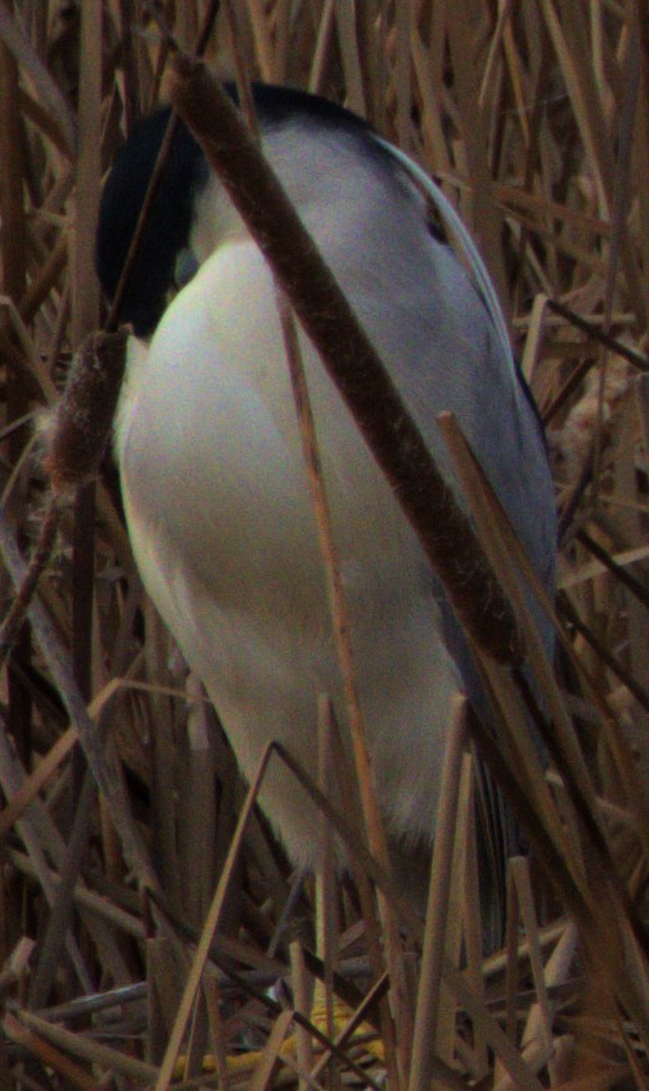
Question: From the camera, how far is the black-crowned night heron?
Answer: 1.077 m

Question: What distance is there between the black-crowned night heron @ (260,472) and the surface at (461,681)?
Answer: 0.129 m

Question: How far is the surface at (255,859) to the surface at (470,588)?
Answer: 0.455 m

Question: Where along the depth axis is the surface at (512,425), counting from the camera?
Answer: 1.180 m

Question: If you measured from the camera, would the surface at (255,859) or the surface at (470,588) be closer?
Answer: The surface at (470,588)

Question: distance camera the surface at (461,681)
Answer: 1.125 m

